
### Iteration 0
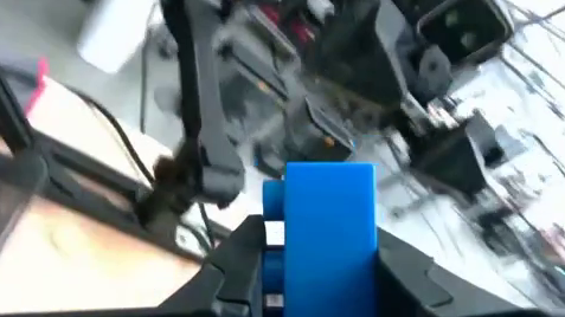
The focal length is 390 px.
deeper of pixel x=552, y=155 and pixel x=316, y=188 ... Pixel x=552, y=155.
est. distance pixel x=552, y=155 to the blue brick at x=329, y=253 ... 396 cm.

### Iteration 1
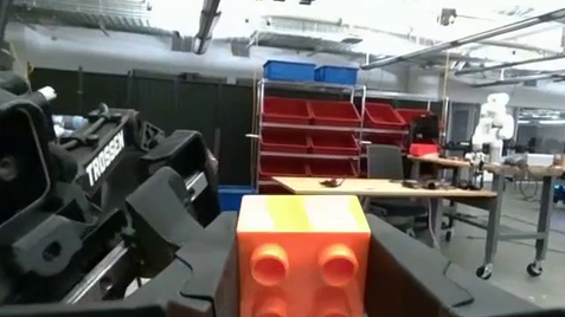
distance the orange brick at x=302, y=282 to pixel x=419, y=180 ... 378 cm.
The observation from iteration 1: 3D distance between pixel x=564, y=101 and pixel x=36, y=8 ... 681 cm.
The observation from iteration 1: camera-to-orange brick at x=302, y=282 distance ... 9 cm.
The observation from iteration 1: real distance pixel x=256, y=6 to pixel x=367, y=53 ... 171 cm.
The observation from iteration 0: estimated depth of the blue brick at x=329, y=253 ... 8 cm.
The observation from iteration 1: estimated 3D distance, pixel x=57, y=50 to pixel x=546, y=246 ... 555 cm.
